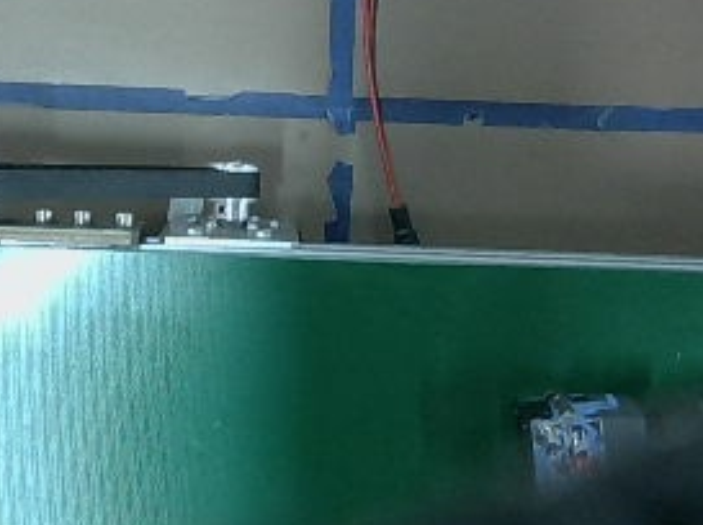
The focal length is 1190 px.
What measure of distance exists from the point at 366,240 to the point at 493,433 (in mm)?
100

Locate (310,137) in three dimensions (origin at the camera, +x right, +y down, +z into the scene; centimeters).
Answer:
(-1.7, -5.0, 47.9)

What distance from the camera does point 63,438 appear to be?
1.372 feet

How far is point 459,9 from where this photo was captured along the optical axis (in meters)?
0.475

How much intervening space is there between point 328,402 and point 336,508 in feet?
0.127

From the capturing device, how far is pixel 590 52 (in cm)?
48.1

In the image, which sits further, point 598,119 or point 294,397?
point 598,119

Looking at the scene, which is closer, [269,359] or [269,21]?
[269,359]

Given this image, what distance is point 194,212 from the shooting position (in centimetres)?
43.6

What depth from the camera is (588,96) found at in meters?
0.484

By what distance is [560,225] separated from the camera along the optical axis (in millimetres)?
492

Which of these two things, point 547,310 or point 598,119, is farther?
point 598,119

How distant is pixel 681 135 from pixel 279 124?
16.0cm

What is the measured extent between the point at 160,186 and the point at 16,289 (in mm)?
63

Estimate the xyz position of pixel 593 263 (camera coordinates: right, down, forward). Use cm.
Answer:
(8.3, 0.0, 42.4)

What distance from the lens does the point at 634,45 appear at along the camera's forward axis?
0.482 m

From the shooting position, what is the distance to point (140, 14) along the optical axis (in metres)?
0.466

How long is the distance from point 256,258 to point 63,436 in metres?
0.094

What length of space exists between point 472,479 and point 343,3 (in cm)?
18.9

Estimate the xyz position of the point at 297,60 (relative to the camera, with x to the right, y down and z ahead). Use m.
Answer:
(-0.022, -0.081, 0.473)

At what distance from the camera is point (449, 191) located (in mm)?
487
